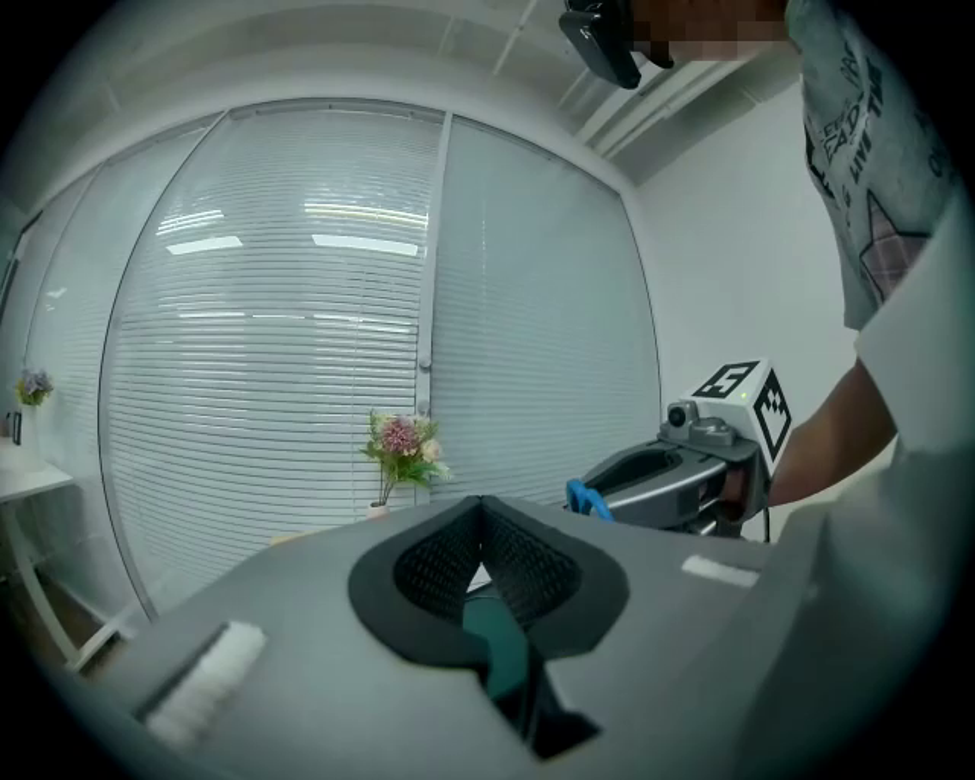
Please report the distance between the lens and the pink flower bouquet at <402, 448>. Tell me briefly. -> Close to 0.389 m.
